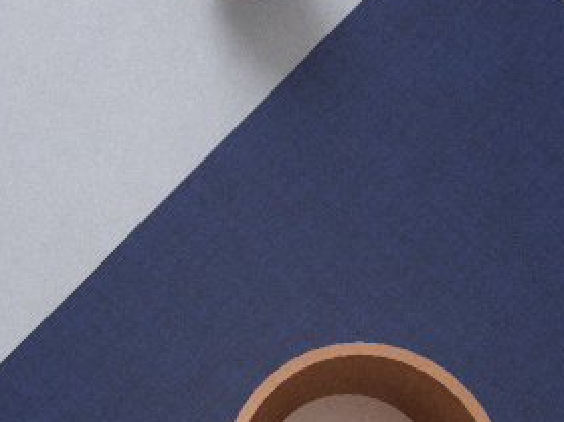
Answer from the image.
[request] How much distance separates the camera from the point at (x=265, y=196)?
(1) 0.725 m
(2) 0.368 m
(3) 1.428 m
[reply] 2
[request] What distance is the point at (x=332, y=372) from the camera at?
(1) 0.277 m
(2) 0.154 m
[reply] 1
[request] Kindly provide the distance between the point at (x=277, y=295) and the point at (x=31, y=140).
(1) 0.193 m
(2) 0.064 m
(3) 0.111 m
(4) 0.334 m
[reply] 3
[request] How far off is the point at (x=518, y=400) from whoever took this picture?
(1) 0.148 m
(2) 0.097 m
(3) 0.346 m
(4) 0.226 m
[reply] 3
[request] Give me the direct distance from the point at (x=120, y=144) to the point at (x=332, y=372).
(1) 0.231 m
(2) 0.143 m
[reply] 2
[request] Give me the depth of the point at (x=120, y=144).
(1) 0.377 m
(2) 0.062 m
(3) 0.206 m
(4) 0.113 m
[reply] 1
